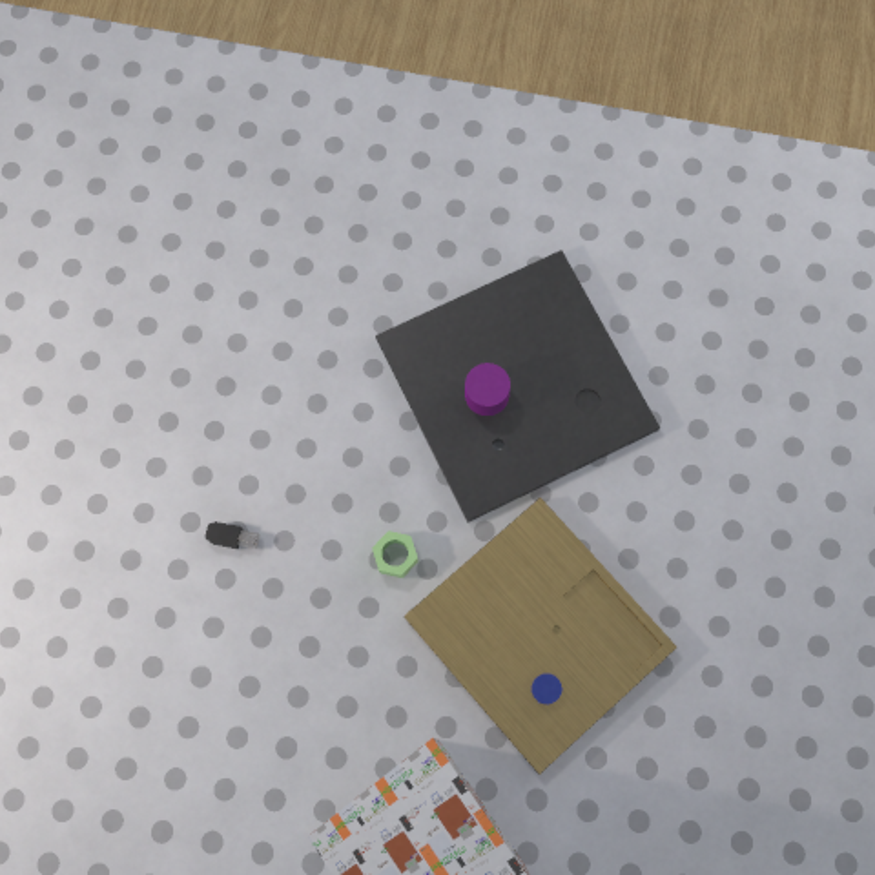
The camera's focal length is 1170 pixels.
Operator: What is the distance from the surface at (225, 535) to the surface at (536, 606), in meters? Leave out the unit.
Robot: 0.253
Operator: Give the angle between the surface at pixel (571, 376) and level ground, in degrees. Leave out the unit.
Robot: 0
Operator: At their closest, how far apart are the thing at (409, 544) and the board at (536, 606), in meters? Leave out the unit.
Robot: 0.025
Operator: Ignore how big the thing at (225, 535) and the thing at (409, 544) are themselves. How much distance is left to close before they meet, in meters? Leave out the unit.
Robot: 0.092
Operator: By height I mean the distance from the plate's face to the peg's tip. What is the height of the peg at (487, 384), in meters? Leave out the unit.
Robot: 0.028
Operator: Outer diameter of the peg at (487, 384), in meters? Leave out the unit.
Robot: 0.036
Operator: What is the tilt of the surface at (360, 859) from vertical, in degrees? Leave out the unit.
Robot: 37
